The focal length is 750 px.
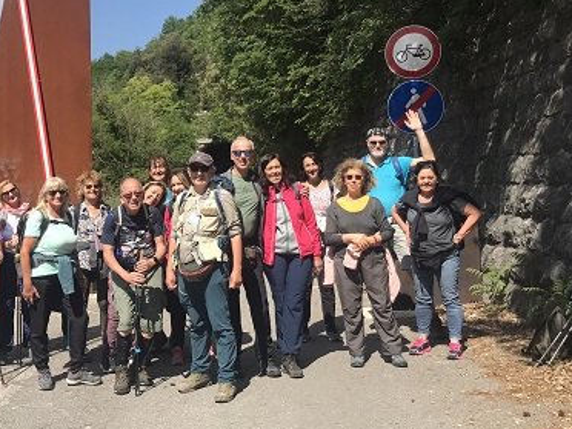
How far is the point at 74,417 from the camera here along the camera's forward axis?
16.8ft

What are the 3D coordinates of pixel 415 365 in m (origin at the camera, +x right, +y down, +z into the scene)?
(1.01, 1.18, 6.16)

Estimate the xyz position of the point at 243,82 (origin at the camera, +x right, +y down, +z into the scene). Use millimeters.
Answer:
(-1124, -3534, 19859)

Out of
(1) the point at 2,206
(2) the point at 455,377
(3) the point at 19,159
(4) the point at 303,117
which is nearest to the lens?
(2) the point at 455,377

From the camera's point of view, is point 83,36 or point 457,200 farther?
point 83,36

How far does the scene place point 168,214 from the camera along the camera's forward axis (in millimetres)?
5944

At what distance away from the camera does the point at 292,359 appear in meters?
6.01

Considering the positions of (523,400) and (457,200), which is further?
(457,200)

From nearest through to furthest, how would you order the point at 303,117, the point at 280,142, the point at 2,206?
1. the point at 2,206
2. the point at 303,117
3. the point at 280,142

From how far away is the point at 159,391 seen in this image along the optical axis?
5.70m

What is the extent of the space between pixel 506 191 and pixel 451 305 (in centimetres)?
268

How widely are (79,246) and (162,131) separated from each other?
35.2 metres

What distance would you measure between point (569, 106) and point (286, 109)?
12.6m

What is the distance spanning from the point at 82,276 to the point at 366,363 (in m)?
2.44

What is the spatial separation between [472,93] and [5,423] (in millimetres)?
7194

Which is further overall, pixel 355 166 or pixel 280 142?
pixel 280 142

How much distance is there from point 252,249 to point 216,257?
0.52m

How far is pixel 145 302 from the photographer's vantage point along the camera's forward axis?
572 centimetres

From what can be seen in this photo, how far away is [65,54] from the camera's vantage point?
392 inches

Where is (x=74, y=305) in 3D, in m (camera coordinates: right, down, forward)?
(-1.67, 0.72, 5.87)

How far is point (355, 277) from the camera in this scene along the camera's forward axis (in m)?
6.23

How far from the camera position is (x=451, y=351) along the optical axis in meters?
6.35

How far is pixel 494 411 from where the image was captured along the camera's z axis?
5035 mm
